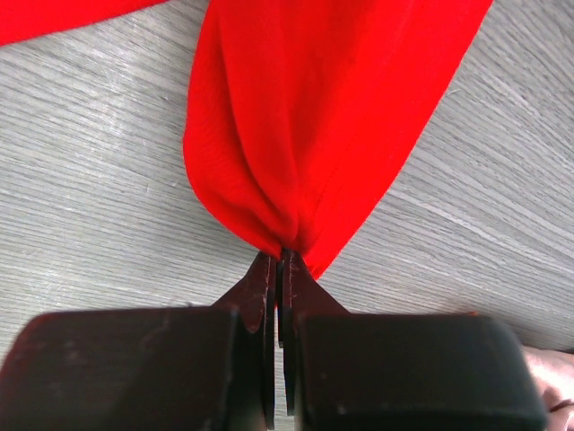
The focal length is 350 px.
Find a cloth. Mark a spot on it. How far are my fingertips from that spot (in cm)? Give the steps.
Where the fingertips would meet: at (281, 257), depth: about 14.9 cm
Cloth: at (323, 109), depth: about 11.6 cm
Ahead = object depth - fingertip depth = 11.6 - 14.9 = -3.3 cm
Right of the fingertips: about 1.4 cm
Down from the fingertips: about -5.3 cm
Straight-line distance = sqrt(ahead^2 + right^2 + down^2) = sqrt((-3.3)^2 + 1.4^2 + (-5.3)^2) = 6.4 cm
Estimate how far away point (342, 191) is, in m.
0.137
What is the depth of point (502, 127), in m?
0.144
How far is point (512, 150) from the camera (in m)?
0.151
